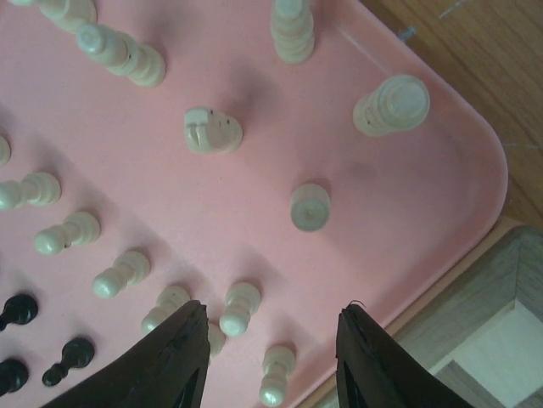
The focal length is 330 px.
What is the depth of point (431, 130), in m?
0.135
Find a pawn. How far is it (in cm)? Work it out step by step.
Location: (80, 229)
Endpoints: (34, 243), (98, 223)
Span in the image = sqrt((98 - 34)**2 + (243 - 223)**2) = 67 px
Actual span ~ 2.8 cm
Distance = focal length * actual span / span in the image = 330 * 2.8 / 67 = 13.8 cm
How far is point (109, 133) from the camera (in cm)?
15.0
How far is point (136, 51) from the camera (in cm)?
12.0
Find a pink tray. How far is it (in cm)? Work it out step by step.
Location: (417, 195)
Endpoints: (58, 203), (501, 203)
Span in the image = 501 - 58 = 443 px
Actual span ~ 19.4 cm
Distance = focal length * actual span / span in the image = 330 * 19.4 / 443 = 14.5 cm
